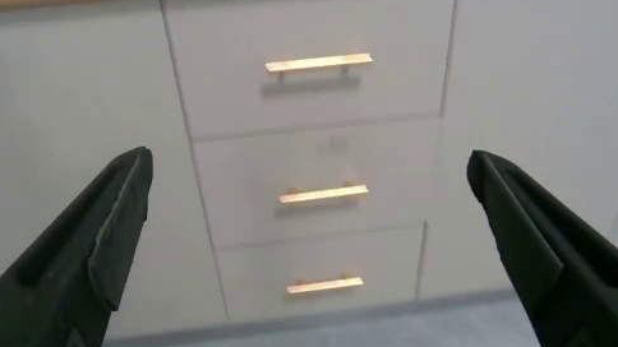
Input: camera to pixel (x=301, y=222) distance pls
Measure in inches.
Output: 28.6in
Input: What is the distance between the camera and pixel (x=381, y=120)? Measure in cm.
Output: 64.7cm
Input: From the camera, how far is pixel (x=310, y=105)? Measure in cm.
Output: 61.7cm
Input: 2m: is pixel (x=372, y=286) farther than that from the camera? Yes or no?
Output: No
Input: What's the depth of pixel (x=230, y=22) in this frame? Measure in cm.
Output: 53.7cm
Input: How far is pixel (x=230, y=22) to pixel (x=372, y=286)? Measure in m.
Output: 0.563m
